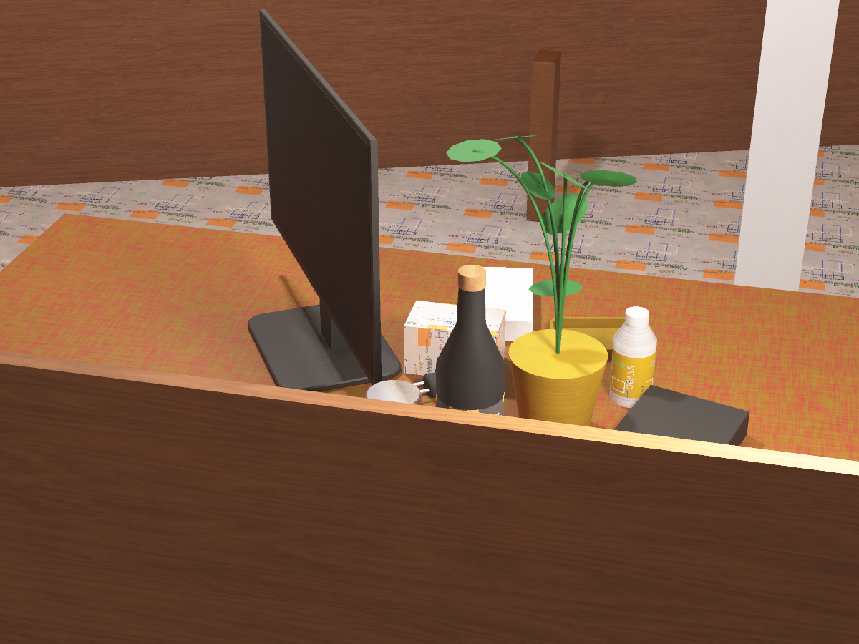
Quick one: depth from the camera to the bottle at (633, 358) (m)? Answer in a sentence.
The bottle at (633, 358) sits about 1.82 meters away.
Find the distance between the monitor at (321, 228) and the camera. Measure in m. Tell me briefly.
Maybe 1.86 meters.
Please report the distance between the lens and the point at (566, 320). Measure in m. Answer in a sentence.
It's about 2.03 meters away.
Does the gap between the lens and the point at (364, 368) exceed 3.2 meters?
No
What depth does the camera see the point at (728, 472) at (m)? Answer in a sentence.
That's 1.16 meters.
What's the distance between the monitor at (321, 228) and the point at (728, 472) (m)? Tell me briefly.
Around 0.83 meters.
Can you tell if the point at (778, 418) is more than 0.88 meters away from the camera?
Yes
